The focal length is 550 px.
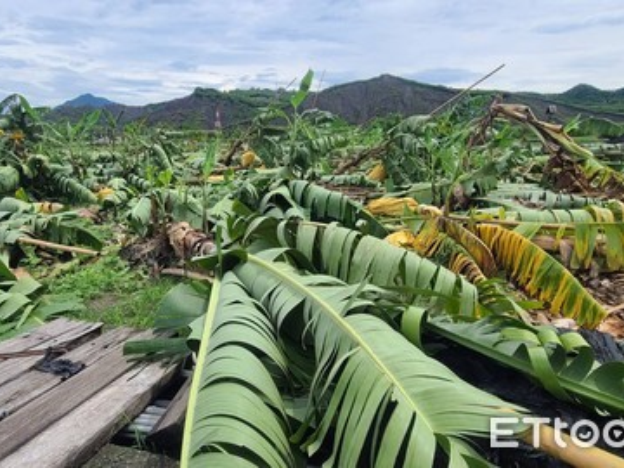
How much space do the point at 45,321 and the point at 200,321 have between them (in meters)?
1.48

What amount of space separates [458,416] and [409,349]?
1.08 feet

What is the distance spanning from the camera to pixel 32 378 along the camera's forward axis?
83.8 inches

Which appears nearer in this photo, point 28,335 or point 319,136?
point 28,335

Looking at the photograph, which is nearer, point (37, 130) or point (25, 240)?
point (25, 240)

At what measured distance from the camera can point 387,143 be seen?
6.58 m

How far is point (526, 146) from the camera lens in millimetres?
7634

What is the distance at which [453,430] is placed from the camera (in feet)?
4.16

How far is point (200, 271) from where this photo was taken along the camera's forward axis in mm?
3690

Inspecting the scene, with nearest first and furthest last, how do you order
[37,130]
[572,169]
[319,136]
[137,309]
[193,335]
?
1. [193,335]
2. [137,309]
3. [572,169]
4. [319,136]
5. [37,130]

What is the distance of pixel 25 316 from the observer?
3.02 m

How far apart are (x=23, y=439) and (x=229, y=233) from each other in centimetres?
156

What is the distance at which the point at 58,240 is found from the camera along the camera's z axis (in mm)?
4538

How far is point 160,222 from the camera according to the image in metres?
4.08

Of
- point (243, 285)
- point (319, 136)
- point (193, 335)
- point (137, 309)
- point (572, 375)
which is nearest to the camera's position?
point (572, 375)

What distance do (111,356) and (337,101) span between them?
31.6m

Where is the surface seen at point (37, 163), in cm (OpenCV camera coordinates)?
(-353, -90, 687)

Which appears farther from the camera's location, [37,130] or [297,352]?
[37,130]

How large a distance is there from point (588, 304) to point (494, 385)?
50.3 inches

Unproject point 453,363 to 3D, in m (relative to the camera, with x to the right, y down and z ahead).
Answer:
(0.47, 0.43, 1.85)

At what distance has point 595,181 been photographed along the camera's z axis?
5.69 m

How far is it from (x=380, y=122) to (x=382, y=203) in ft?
23.5

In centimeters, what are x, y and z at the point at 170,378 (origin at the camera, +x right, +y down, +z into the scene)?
(-57, 58, 216)
